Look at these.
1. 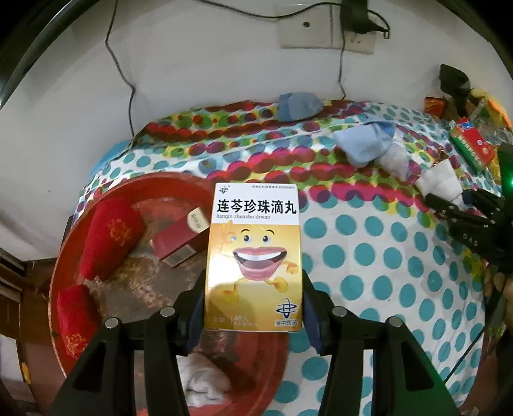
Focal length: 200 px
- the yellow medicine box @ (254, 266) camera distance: 10.1 centimetres
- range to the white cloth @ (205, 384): 10.6 centimetres
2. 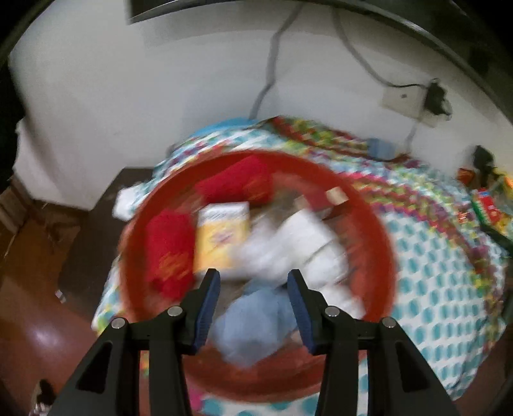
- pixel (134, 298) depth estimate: 16.9 centimetres
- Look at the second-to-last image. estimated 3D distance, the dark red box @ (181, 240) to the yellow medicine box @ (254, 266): 10.1 centimetres
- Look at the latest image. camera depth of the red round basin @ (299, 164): 29.6 centimetres
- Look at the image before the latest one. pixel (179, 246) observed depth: 17.4 centimetres
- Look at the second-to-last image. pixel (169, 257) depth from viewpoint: 17.6 centimetres
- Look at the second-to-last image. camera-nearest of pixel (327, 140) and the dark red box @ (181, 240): The dark red box @ (181, 240)
